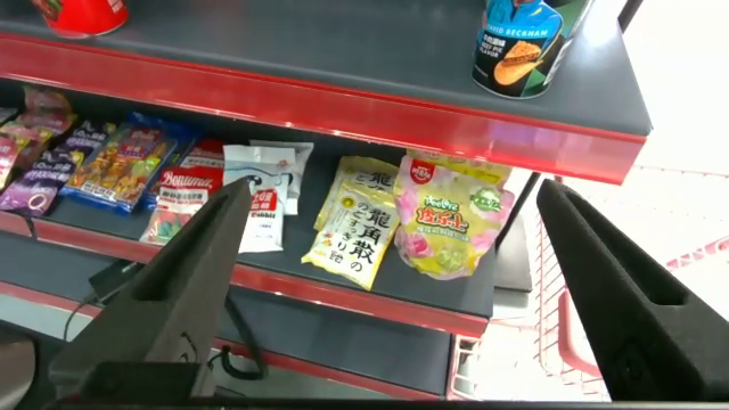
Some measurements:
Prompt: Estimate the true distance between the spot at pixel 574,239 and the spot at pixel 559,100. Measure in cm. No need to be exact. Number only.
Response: 23

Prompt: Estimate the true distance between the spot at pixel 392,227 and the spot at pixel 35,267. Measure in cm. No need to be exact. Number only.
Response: 111

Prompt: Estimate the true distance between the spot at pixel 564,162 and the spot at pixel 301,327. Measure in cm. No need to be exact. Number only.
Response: 87

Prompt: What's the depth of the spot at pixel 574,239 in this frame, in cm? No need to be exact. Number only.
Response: 10

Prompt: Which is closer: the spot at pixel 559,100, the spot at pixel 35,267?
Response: spot at pixel 559,100

